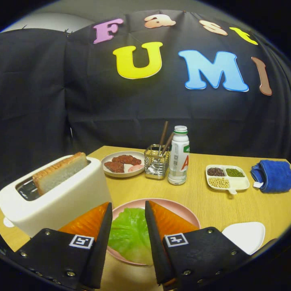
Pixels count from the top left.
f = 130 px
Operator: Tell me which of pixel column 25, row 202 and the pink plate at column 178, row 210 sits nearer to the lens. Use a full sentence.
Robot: Checking pixel column 25, row 202 against the pink plate at column 178, row 210, the one with less depth is pixel column 25, row 202.
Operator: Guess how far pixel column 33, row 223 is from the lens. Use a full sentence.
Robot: In camera coordinates, pixel column 33, row 223 has a depth of 8.9 cm.
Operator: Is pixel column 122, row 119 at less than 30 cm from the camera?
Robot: nope
